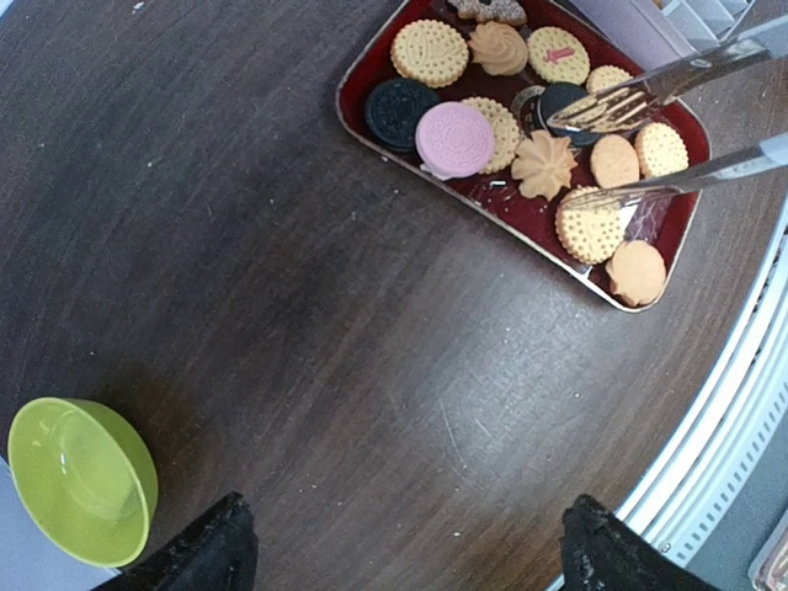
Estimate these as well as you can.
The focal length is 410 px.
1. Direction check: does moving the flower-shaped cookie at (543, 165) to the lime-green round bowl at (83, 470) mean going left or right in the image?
left
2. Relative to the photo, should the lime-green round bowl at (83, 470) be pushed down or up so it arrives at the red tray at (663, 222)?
up
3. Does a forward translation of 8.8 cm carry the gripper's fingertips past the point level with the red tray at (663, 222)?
no
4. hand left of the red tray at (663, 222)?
yes
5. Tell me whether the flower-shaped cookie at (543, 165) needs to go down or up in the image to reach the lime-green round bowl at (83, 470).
down
